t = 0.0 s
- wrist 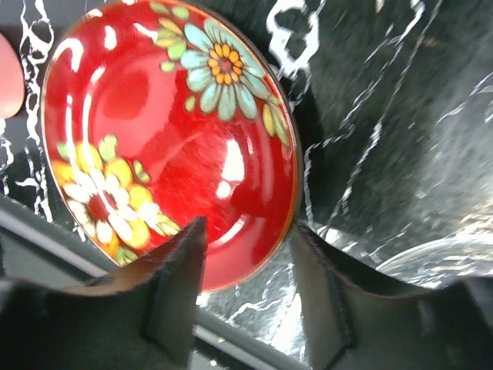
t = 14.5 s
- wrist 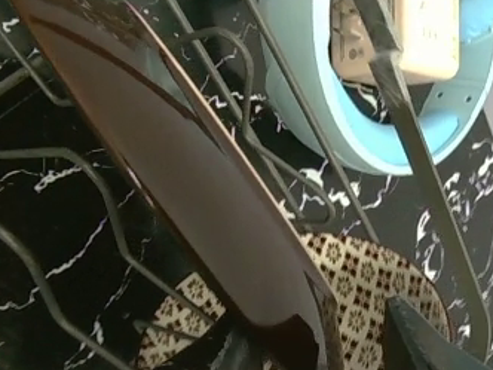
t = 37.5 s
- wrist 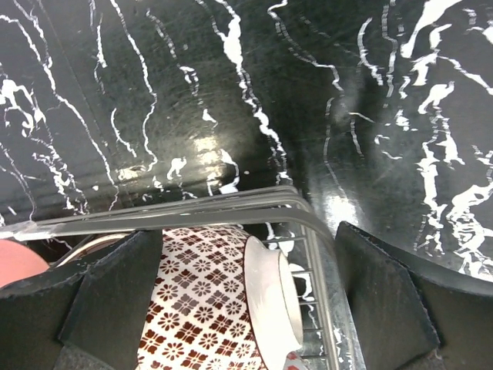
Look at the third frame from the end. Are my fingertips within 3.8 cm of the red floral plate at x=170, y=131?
No.
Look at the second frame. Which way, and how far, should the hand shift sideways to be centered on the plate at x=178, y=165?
Relative to the jaws, the side-to-side position of the plate at x=178, y=165 is 2.6 cm left.
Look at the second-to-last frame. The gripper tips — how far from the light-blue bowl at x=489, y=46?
The light-blue bowl at x=489, y=46 lies roughly 28.1 cm from the fingertips.
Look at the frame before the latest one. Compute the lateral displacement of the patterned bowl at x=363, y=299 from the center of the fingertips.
The lateral move that lines the hand up with the patterned bowl at x=363, y=299 is 1.5 cm right.
